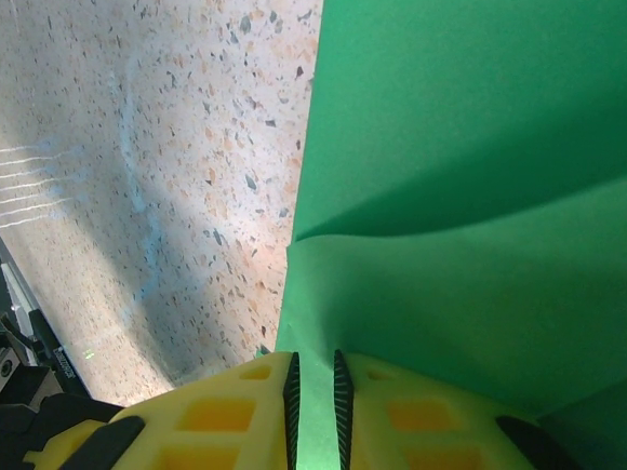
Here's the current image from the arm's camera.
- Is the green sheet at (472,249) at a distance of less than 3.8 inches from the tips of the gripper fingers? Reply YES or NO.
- YES.
